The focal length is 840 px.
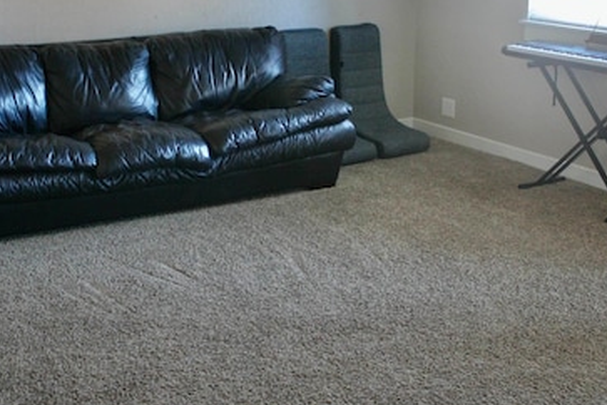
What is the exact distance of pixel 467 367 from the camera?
9.11ft

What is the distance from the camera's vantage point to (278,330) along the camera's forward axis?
3.01 meters

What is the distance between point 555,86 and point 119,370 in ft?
9.81

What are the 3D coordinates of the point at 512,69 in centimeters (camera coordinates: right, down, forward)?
(127, -81, 513)

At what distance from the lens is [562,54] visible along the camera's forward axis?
428cm

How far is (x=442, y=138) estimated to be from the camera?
5761mm

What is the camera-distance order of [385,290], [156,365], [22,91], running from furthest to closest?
[22,91]
[385,290]
[156,365]

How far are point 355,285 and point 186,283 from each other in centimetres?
68

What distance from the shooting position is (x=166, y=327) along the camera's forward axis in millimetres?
3033

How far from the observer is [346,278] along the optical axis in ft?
11.3

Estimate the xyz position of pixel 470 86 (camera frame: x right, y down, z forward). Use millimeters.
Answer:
(1079, -754, 5459)

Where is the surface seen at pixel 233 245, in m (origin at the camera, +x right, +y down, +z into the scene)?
(-0.32, 0.19, 3.81)

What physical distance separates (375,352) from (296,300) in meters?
0.49

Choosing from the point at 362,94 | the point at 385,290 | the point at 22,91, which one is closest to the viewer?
the point at 385,290

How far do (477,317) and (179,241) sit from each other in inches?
56.0

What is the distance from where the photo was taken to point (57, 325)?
120 inches

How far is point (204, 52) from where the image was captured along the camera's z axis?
471cm

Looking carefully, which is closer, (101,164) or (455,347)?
(455,347)

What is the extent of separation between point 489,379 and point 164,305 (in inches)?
48.6

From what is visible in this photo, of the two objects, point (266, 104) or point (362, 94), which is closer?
point (266, 104)

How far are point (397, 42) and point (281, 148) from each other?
186 centimetres

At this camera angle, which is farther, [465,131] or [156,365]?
[465,131]

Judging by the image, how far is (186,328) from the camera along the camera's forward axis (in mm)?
3020
